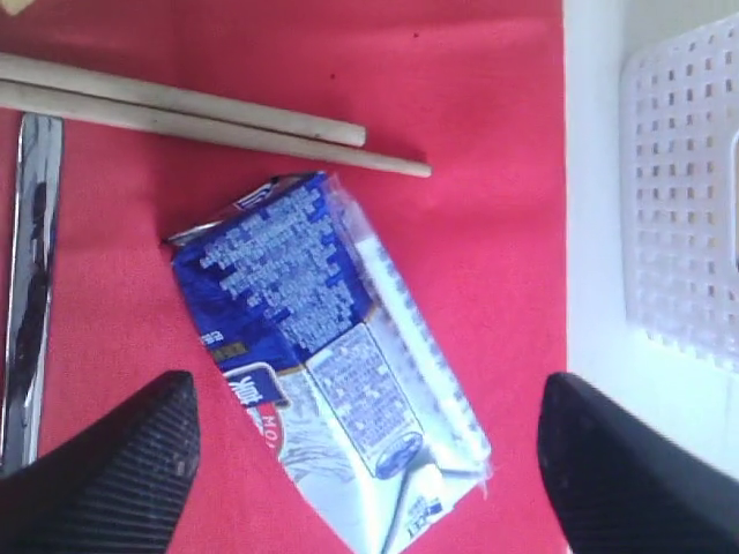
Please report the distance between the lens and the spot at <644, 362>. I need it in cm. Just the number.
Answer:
26.0
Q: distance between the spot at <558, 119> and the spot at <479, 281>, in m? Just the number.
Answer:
0.067
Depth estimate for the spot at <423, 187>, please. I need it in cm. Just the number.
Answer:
19.8
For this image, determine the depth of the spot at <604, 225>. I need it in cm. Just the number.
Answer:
24.4
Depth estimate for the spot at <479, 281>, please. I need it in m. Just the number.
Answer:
0.209
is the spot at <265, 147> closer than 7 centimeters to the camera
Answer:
no
